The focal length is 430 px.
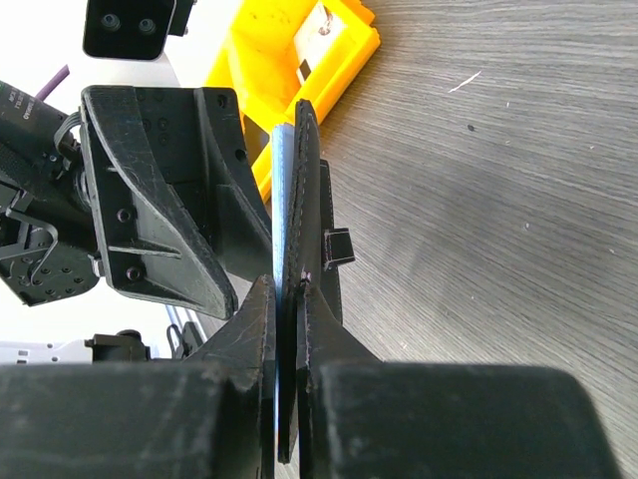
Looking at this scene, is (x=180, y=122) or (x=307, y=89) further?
(x=307, y=89)

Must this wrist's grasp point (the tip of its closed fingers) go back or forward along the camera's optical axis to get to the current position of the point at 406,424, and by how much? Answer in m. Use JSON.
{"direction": "back", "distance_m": 0.118}

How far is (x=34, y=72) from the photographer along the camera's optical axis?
568 mm

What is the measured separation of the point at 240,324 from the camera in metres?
0.10

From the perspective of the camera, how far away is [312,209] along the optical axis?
0.463ft

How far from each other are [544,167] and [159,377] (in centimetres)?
25.6

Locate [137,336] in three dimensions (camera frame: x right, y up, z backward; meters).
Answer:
(-0.230, -0.122, -0.530)

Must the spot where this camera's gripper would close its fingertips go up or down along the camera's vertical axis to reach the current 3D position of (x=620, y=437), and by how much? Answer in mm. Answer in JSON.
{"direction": "down", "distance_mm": 70}

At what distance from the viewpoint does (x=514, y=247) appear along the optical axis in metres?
0.25

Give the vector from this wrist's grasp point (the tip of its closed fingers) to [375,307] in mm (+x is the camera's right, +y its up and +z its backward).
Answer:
(53, -35, -181)

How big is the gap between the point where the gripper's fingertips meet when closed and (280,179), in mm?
39

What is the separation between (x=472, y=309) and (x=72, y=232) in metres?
0.27

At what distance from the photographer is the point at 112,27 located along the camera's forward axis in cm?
20.6

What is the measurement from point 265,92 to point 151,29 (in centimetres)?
20.7

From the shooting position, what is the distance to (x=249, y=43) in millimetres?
474

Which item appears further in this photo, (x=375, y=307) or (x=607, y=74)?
(x=375, y=307)

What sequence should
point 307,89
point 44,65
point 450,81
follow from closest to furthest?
point 450,81
point 307,89
point 44,65

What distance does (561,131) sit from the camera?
240mm

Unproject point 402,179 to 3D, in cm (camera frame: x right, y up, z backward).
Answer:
(6.3, 4.6, -33.2)

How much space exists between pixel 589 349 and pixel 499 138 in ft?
0.43

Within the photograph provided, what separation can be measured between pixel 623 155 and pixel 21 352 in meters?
0.52

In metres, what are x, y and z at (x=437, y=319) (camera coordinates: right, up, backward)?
(0.076, -0.052, -0.284)

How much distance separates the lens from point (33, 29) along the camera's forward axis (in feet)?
1.80

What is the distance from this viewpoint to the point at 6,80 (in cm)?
55.8

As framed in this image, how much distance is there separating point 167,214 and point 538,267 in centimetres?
19.3

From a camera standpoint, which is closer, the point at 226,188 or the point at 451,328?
the point at 226,188

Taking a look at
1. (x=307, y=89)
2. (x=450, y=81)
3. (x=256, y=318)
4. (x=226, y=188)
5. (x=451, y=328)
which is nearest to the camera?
(x=256, y=318)
